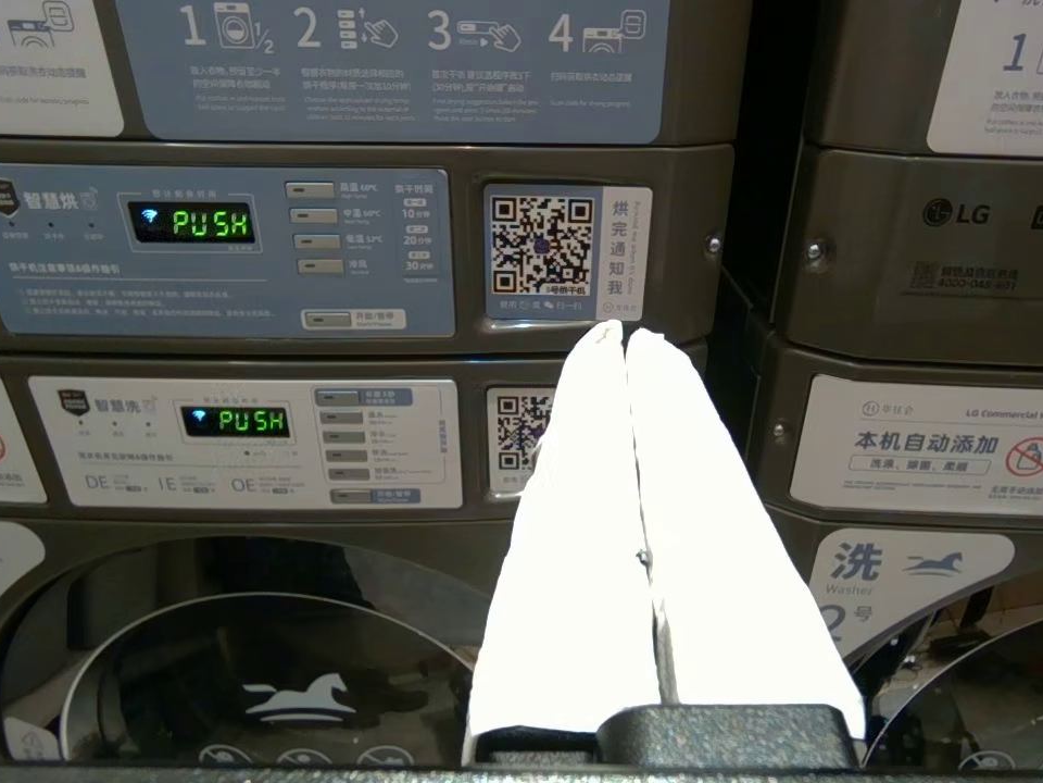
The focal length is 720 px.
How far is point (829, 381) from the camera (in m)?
0.491
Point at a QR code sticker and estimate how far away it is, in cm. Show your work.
Position in the image: (541, 224)
Opposite edges: (491, 245), (593, 245)
Apparent size = 593 − 491 = 102 px
True size ≈ 6.2 cm
Depth = focal length × true size ÷ apparent size = 720 × 6.2 ÷ 102 = 43.8 cm
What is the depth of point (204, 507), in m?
0.516
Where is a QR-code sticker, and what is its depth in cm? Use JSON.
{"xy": [517, 406], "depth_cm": 48.9}
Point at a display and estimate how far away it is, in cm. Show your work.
Position in the image: (170, 221)
Opposite edges: (131, 221), (252, 223)
Apparent size = √((252 − 131)² + (223 − 221)²) = 121 px
True size ≈ 7.0 cm
Depth = focal length × true size ÷ apparent size = 720 × 7.0 ÷ 121 = 41.7 cm
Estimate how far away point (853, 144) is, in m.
0.423
